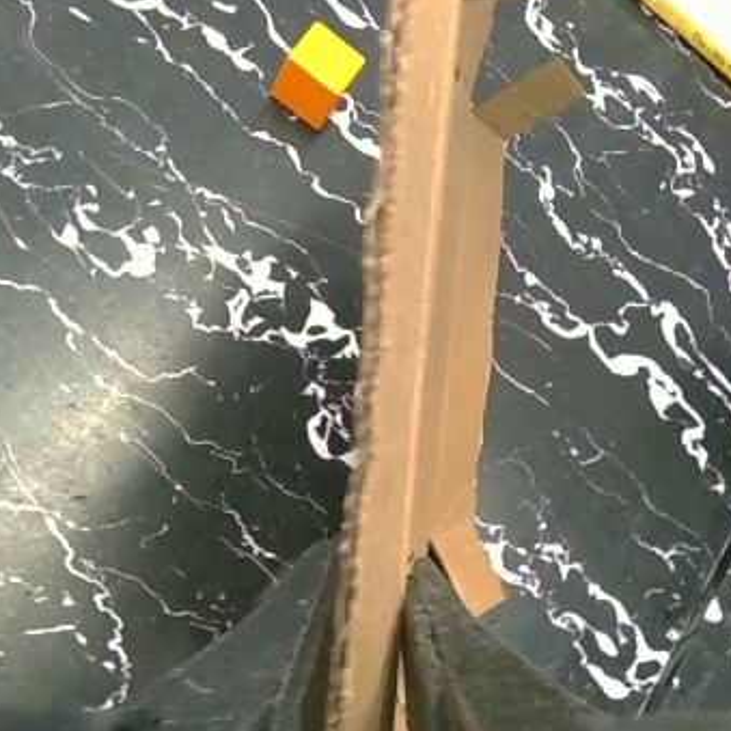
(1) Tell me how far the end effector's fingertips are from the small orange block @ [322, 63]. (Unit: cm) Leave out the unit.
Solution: 31.2
